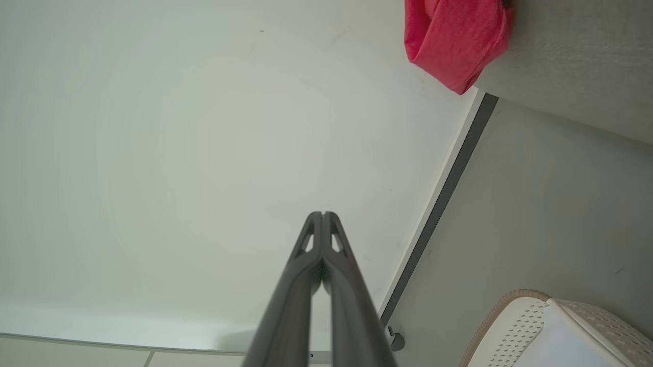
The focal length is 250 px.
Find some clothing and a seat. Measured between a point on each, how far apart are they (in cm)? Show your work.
Clothing: at (448, 40), depth ≈ 18.9 cm
Seat: at (571, 61), depth ≈ 17.1 cm
Difference in the image plane ≈ 8.6 cm
Depth difference = 18.9 − 17.1 = 1.8 cm
Total distance = √(difference in the image plane² + depth difference²) = √(8.6² + 1.8²) = 8.8 cm
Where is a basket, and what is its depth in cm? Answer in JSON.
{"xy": [509, 298], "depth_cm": 38.3}
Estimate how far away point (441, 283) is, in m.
0.772
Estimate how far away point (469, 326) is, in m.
0.639
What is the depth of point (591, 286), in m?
0.389
